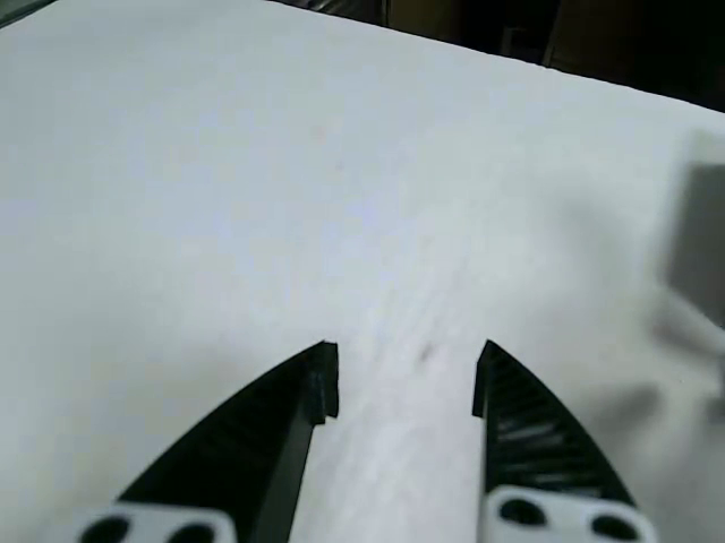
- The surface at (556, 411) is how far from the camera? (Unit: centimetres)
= 10.2
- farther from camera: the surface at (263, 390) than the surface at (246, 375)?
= no
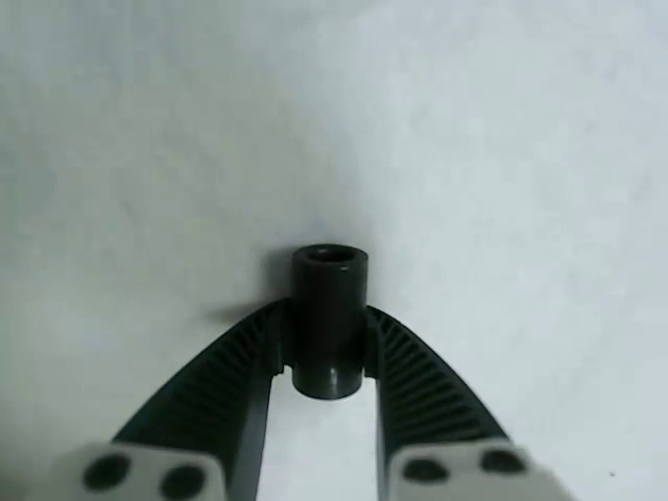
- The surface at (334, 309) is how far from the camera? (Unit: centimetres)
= 12.4
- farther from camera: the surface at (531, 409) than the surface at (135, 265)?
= yes
